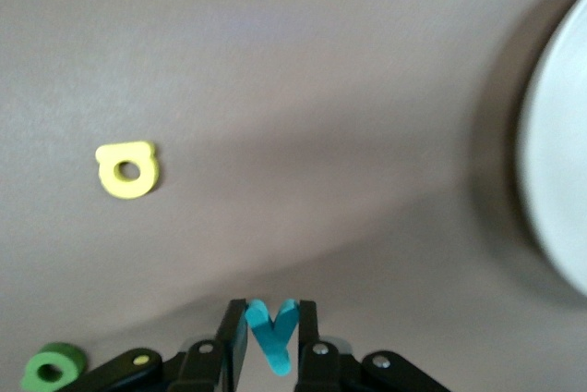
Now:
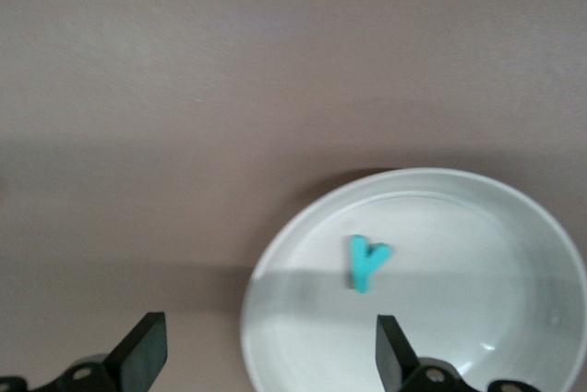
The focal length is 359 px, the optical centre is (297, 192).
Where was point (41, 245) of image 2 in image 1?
[238, 209]
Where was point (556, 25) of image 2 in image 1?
out of view
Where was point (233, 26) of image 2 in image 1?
out of view
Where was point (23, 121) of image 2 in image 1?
[181, 54]
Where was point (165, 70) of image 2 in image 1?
out of view
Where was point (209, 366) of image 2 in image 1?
[465, 281]
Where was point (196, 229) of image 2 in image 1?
[416, 117]
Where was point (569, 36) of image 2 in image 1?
out of view
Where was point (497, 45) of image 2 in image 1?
out of view
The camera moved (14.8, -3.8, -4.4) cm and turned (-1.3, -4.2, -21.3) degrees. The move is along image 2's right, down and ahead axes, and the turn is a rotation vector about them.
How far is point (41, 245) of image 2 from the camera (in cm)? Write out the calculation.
Same point in image 1: (238, 209)
Lens distortion: small
Without the rotation = (238, 209) rotated by (1.3, 4.2, 21.3) degrees = (264, 183)
Disparity in x = 264 - 41 = 223 px
Pixels from centre = 264 - 297 = -33 px
Depth = (focal length · move right - pixels from centre · move ahead) / disparity = (359 · 14.8 - (-33) · (-4.4)) / 223 = (5313.2 - 145.2) / 223 = 5168 / 223 = 23.2 cm
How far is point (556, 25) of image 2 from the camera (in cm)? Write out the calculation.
Same point in image 1: out of view, so can't triangulate
Estimated depth ≈ 19.0 cm
